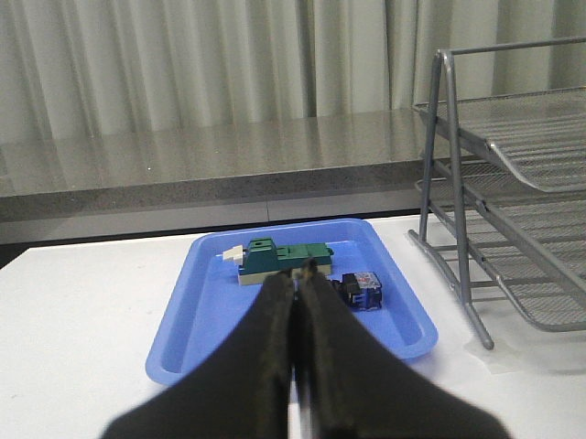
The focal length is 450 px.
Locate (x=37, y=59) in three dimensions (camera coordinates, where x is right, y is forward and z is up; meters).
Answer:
(-0.624, 1.114, 0.345)

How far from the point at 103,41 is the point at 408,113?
76.9 centimetres

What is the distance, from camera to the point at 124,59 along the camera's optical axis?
114.5cm

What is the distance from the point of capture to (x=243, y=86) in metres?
1.174

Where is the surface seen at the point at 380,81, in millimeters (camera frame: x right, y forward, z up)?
(227, 1182, 311)

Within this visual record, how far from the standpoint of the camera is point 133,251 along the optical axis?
0.694 metres

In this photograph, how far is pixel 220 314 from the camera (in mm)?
506

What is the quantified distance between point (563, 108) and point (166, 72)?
89.8 cm

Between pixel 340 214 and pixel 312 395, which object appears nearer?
pixel 312 395

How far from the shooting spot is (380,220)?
2.376 feet

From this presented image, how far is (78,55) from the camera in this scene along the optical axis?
1.132 m

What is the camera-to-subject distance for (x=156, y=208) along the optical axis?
2.395 ft

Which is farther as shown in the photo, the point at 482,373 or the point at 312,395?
the point at 482,373

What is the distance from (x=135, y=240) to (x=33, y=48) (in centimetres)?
68.4

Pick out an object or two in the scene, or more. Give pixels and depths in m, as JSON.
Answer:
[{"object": "blue block", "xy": [360, 290], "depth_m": 0.482}]

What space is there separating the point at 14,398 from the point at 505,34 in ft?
3.879

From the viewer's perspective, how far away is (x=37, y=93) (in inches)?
45.84

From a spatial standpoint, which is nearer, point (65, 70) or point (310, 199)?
point (310, 199)
